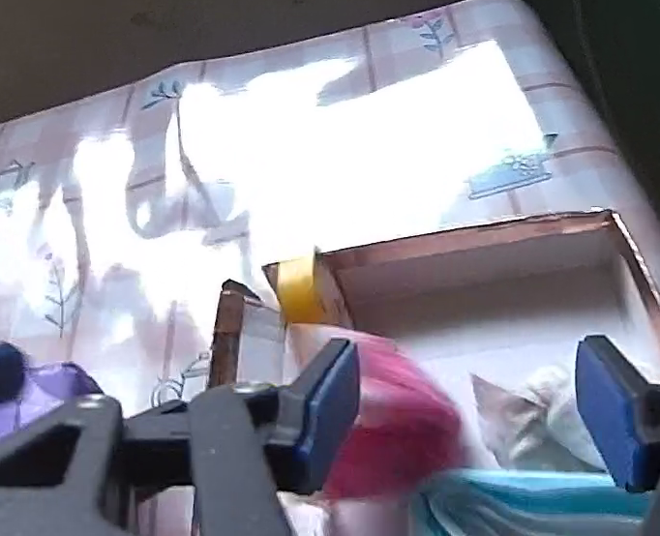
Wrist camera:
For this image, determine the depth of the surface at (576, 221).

That's 31.1 cm.

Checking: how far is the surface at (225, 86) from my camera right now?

Around 51.4 cm.

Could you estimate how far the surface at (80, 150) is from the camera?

51.0 cm or so.

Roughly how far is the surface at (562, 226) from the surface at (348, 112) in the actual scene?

Around 19.0 cm, point to point.

